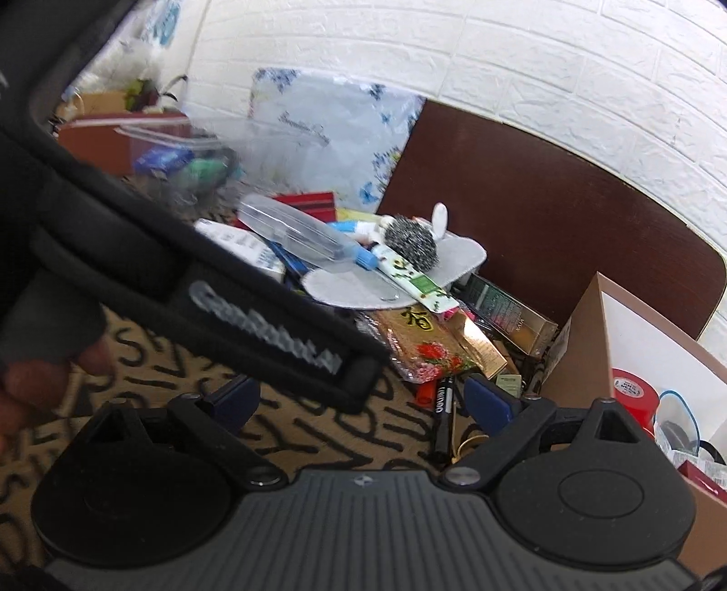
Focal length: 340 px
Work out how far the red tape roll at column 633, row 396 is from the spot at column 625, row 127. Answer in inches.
~13.0 inches
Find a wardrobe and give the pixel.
not found
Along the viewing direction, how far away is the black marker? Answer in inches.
~9.4 inches
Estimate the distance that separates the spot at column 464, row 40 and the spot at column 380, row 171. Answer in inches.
~10.1 inches
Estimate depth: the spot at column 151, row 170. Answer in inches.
~15.4 inches
